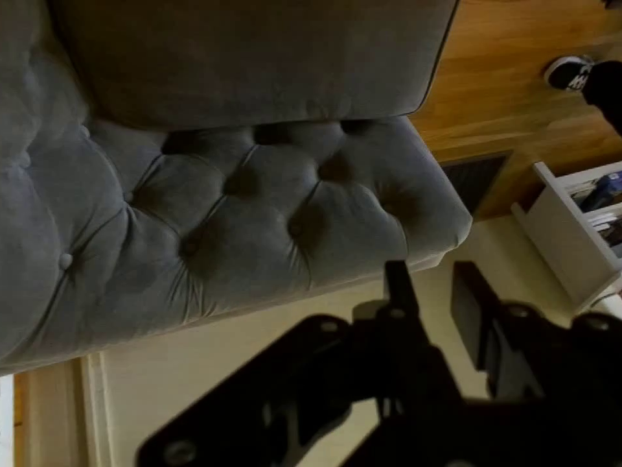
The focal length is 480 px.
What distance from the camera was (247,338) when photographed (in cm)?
184.7

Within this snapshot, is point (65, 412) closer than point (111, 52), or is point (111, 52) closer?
point (111, 52)

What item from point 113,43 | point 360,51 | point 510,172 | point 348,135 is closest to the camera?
point 113,43

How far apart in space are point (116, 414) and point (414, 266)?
133.1 cm

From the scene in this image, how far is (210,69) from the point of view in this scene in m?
0.69

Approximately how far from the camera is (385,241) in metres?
0.76

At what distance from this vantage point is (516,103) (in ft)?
5.53

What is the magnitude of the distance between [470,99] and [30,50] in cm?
134.8

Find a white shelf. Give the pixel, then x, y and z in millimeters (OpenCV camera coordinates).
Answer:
[577,253], at (1177, 90, 2016)

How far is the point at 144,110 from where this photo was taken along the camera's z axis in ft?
2.40

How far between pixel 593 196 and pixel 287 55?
1.99 meters

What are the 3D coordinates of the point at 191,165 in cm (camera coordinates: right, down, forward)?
(-19.1, -10.9, 78.3)

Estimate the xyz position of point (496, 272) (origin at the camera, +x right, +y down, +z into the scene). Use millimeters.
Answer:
(876, 185, 2182)

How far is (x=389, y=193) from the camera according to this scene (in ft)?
2.65

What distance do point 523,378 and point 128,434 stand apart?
179.5cm

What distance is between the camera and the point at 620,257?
2.03m

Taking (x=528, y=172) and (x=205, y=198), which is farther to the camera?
(x=528, y=172)

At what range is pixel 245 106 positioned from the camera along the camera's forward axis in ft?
2.51
